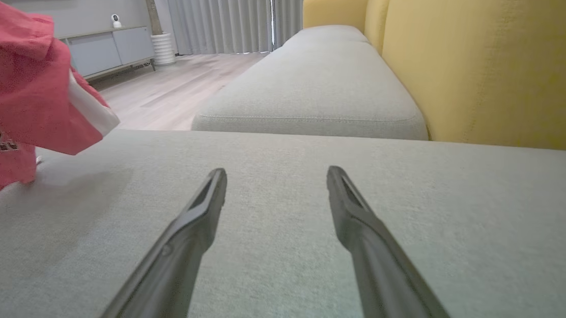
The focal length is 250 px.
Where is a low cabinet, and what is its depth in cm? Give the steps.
Position in the image: (110, 49)
Opposite edges: (104, 31), (112, 71)
Apparent span = √((112 - 104)² + (71 - 31)²) = 41 px
Physical span ≈ 35.8 cm
Depth = focal length × physical span / apparent span = 250 × 35.8 / 41 = 218.3 cm
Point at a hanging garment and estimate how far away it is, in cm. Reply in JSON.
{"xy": [18, 84], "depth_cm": 22.3}
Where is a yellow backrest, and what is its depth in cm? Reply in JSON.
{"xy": [486, 49], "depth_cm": 38.4}
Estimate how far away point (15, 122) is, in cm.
22.7
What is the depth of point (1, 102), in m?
0.21
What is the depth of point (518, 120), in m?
0.39
